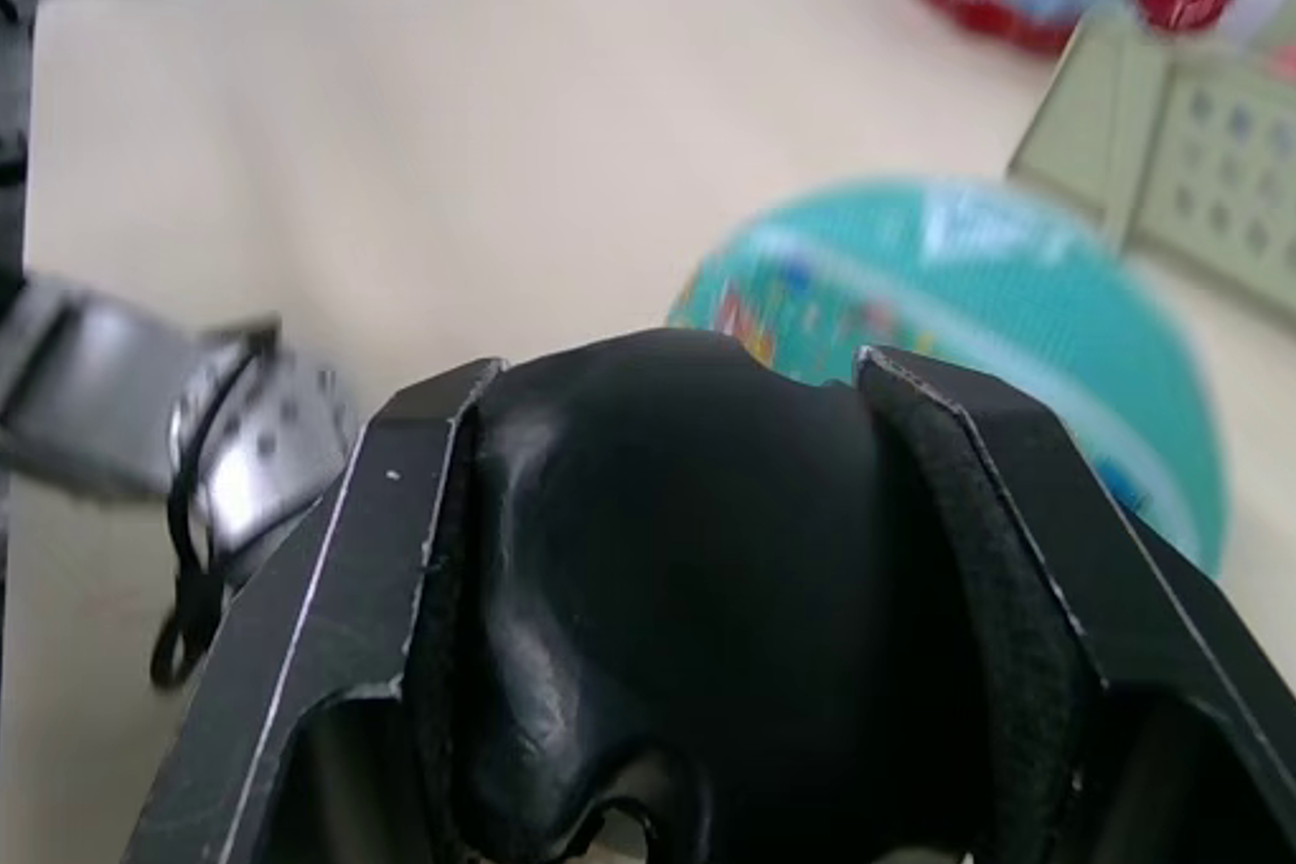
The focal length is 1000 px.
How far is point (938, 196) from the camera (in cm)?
27.8
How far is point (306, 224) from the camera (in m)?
0.517
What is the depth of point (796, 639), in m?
0.068
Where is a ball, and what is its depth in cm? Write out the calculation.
Pixel: (979, 278)
Opposite edges: (762, 218), (1214, 427)
Span in pixels = sqrt((1214 - 762)^2 + (427 - 218)^2) = 498 px
Actual span: about 13.1 cm
Depth = focal length * actual span / span in pixels = 1000 * 13.1 / 498 = 26.3 cm
